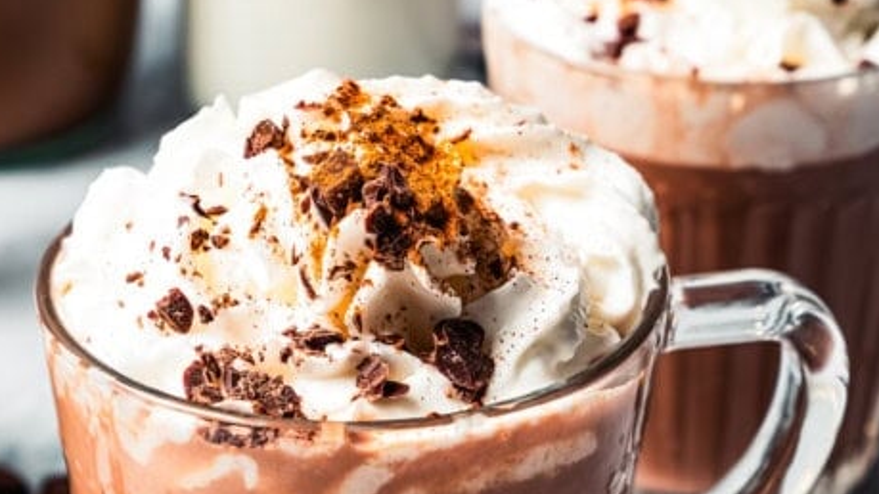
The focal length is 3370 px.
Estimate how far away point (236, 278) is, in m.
0.450
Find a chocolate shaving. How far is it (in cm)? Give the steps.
Pixel: (238, 383)
Edge pixels: (188, 368), (299, 404)
Apparent size = sqrt((299 - 188)**2 + (404 - 368)**2) = 117 px
Actual size ~ 1.5 cm
Distance = focal length * actual size / apparent size = 3370 * 1.5 / 117 = 43.2 cm
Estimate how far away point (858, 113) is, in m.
0.568
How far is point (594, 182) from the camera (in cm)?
47.2
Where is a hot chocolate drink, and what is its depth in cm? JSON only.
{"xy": [376, 487], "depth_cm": 43.9}
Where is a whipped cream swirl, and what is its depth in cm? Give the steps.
Pixel: (362, 255)
Edge pixels: (58, 267), (655, 238)
Apparent size = sqrt((655 - 58)**2 + (267 - 238)**2) = 598 px
Actual size ~ 8.0 cm
Distance = focal length * actual size / apparent size = 3370 * 8.0 / 598 = 45.1 cm
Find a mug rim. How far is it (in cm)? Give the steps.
Pixel: (351, 426)
Edge pixels: (41, 322), (632, 357)
Apparent size = sqrt((632 - 41)**2 + (357 - 322)**2) = 592 px
Actual size ~ 7.8 cm
Distance = focal length * actual size / apparent size = 3370 * 7.8 / 592 = 44.4 cm
